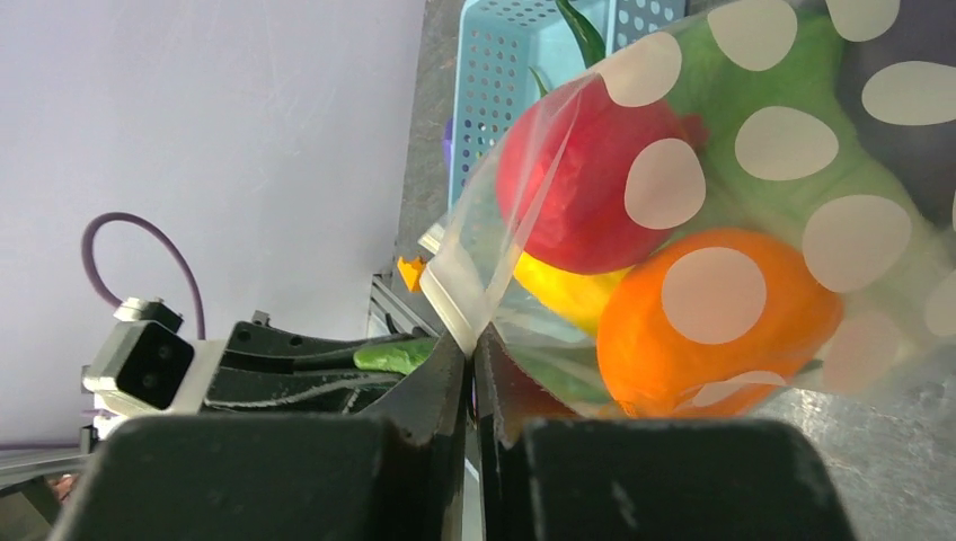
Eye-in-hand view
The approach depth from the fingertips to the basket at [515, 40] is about 422 mm.
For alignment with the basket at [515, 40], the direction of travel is right.
